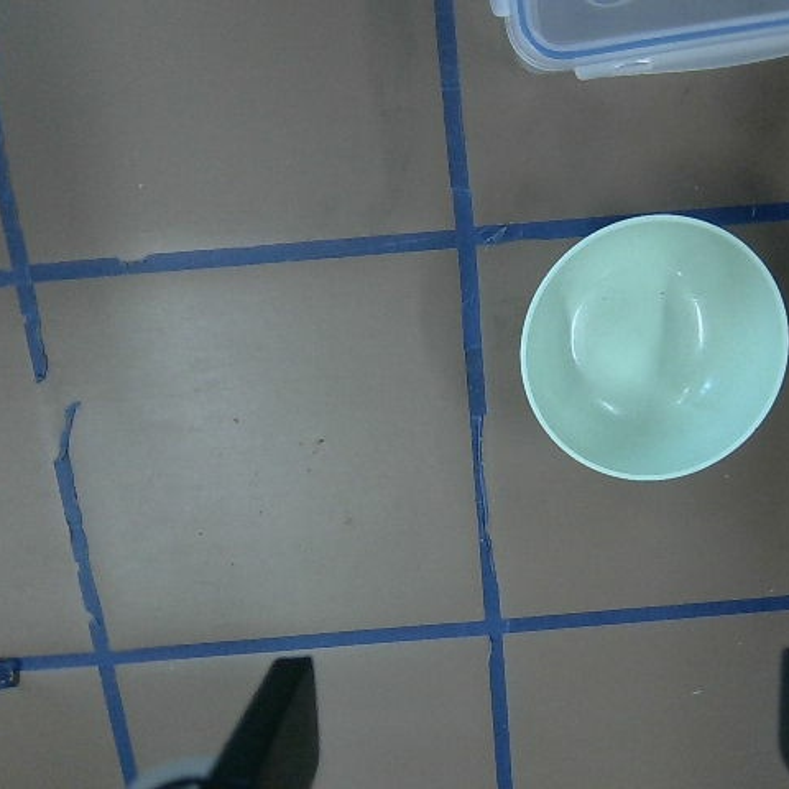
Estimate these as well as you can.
(1) How far does the TCP still need to travel forward to reach the level of the green bowl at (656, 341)? Use centimetres. Number only.
Solution: 28.7
(2) left/right + up/down from the tool axis to the green bowl
Use centimetres. Number only. Positive means left and down.
Solution: (-8.5, -5.7)
